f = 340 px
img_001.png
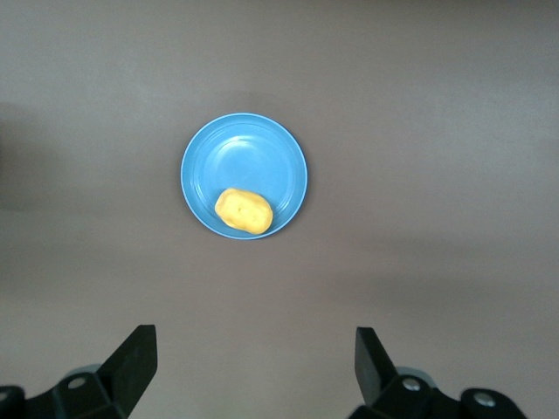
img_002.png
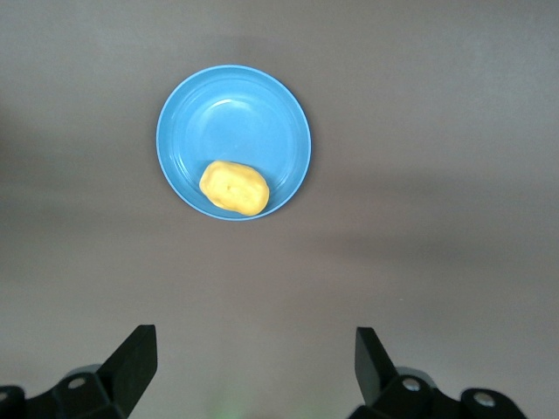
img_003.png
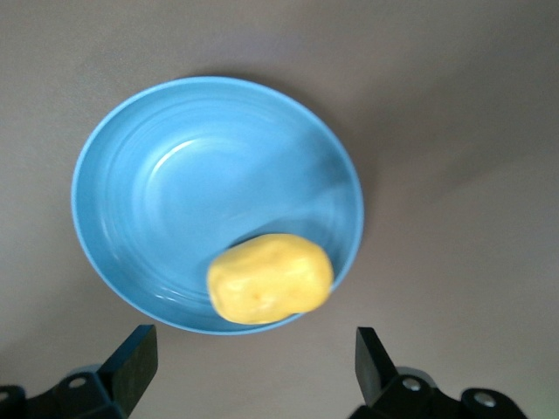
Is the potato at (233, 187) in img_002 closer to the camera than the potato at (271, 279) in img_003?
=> No.
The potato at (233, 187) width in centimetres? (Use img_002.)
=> 6
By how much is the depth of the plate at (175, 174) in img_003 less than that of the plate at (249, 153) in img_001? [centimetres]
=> 30
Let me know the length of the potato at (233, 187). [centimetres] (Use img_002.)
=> 9
